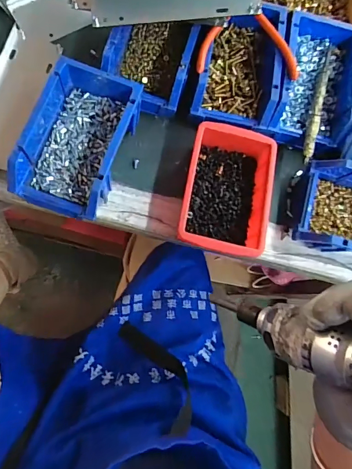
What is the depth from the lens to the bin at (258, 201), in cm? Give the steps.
Opposite edges: (241, 127), (218, 254)
Actual span parallel to the image plane ≈ 15.5 cm
Apparent span = √((241 − 218)² + (254 − 127)²) = 129 px
Focal length ≈ 360 px
Distance from the camera = focal length × actual span ÷ apparent span = 360 × 15.5 ÷ 129 = 43.3 cm
